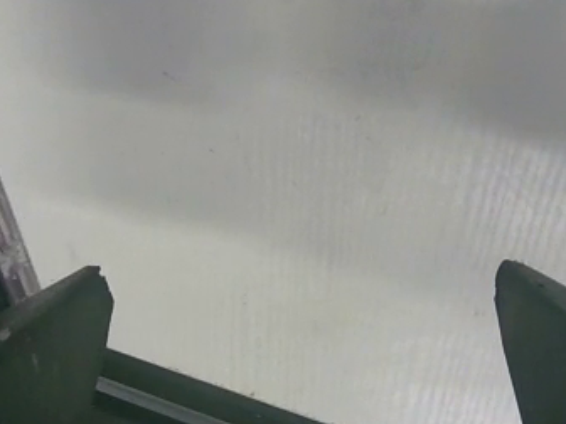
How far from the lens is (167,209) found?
25.7 cm

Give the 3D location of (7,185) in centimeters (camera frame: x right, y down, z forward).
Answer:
(-11.9, -1.1, 28.8)

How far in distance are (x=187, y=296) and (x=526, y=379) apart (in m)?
0.166

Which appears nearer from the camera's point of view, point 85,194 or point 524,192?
point 524,192

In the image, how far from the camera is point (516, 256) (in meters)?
0.208

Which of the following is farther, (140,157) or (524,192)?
(140,157)

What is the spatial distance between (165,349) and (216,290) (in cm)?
4.4

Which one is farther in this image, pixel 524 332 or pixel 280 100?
pixel 280 100

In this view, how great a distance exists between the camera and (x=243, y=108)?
0.745ft

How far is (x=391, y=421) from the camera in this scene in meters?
0.253

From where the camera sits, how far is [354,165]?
0.717 feet

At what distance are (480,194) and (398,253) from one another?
0.118ft

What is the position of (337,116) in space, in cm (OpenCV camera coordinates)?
(1.8, -3.1, 21.4)

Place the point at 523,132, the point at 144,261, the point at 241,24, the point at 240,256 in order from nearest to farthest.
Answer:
the point at 523,132
the point at 241,24
the point at 240,256
the point at 144,261

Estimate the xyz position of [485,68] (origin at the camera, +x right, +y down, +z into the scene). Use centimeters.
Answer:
(6.0, -4.2, 19.0)

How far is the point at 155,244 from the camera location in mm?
266

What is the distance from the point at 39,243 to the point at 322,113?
0.494 ft

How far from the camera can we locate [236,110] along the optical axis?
0.228 m

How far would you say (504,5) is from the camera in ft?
0.594

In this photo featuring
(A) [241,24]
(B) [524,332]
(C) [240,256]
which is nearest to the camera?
(B) [524,332]

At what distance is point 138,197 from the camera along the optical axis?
26.0cm

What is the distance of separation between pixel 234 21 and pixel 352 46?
4.1 centimetres

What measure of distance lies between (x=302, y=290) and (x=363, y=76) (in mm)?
85
